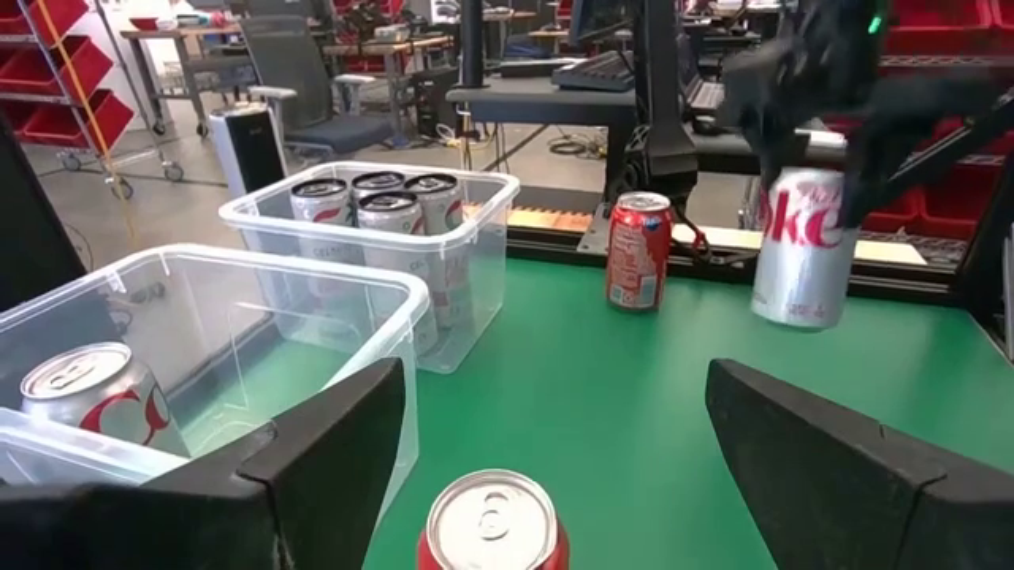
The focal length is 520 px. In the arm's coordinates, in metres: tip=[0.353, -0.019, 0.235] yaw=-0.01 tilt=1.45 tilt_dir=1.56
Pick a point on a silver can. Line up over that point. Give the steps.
Silver can: pixel (438, 190)
Where the gripper would land: below the picture
Gap right in the picture ≈ -0.081 m
Gap up in the picture ≈ 0.385 m
Picture right, in the arm's axes = (cos(yaw), sin(yaw)) = (cos(-0.01), sin(-0.01)) = (1.000, -0.010)
Picture up, in the arm's axes = (-sin(yaw), cos(yaw)) = (0.010, 1.000)
Move = gap right * picture right + gap up * picture up = -0.081 * (1.000, -0.010) + 0.385 * (0.010, 1.000) = (-0.077, 0.386) m
Goal = tip + move = (0.353, -0.019) + (-0.077, 0.386) = (0.276, 0.367) m
Distance to move = sqrt((-0.077)^2 + 0.386^2) = 0.394 m
Lined up before the move (within 0.02 m)? 0.394 >= 0.02, so no
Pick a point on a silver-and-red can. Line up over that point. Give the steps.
Silver-and-red can: pixel (495, 529)
Where the gripper would land: below the picture
Gap right in the picture ≈ -0.017 m
Gap up in the picture ≈ 0.052 m
Picture right, in the arm's axes = (cos(yaw), sin(yaw)) = (cos(-0.01), sin(-0.01)) = (1.000, -0.010)
Picture up, in the arm's axes = (-sin(yaw), cos(yaw)) = (0.010, 1.000)
Move = gap right * picture right + gap up * picture up = -0.017 * (1.000, -0.010) + 0.052 * (0.010, 1.000) = (-0.016, 0.052) m
Goal = tip + move = (0.353, -0.019) + (-0.016, 0.052) = (0.337, 0.033) m
Distance to move = sqrt((-0.016)^2 + 0.052^2) = 0.054 m
Lined up before the move (within 0.02 m)? 0.054 >= 0.02, so no
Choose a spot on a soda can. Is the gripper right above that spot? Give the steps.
Soda can: pixel (808, 246)
Where the gripper would land: below the picture
Gap right in the picture ≈ 0.214 m
Gap up in the picture ≈ 0.272 m
Picture right, in the arm's axes = (cos(yaw), sin(yaw)) = (cos(-0.01), sin(-0.01)) = (1.000, -0.010)
Picture up, in the arm's axes = (-sin(yaw), cos(yaw)) = (0.010, 1.000)
Move = gap right * picture right + gap up * picture up = 0.214 * (1.000, -0.010) + 0.272 * (0.010, 1.000) = (0.217, 0.270) m
Goal = tip + move = (0.353, -0.019) + (0.217, 0.270) = (0.570, 0.251) m
Distance to move = sqrt(0.217^2 + 0.270^2) = 0.346 m
Lined up (within 0.02 m)? 0.346 >= 0.02, so no
